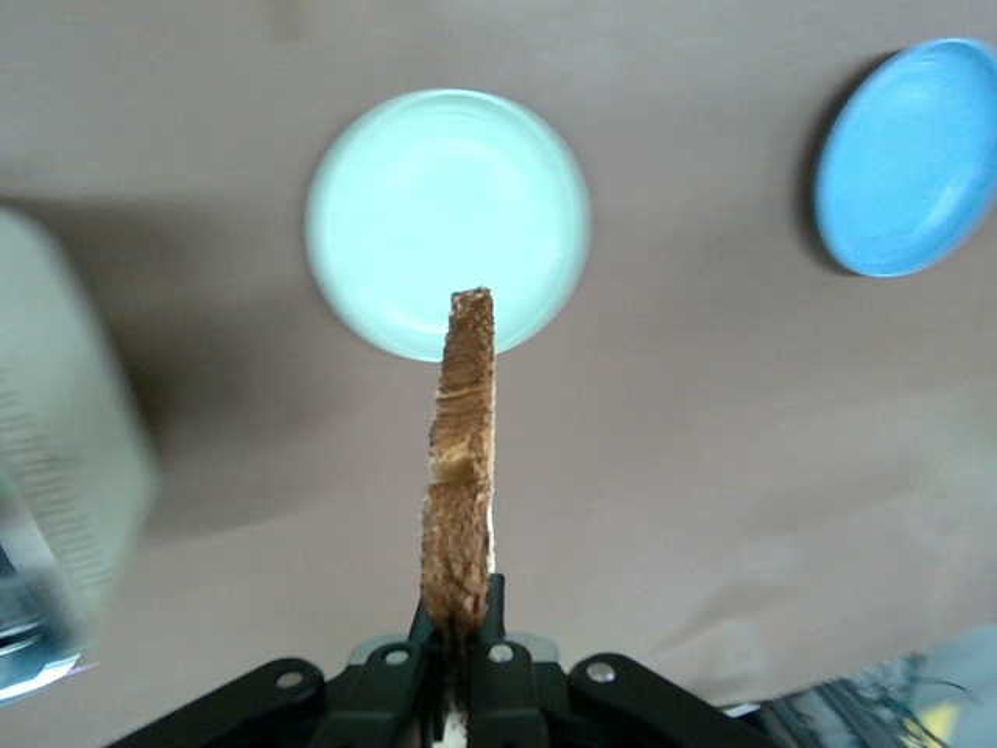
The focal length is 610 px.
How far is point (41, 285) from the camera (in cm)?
36.0
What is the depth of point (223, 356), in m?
0.460
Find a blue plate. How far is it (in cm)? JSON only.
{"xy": [908, 159], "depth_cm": 54.3}
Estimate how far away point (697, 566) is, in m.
0.704
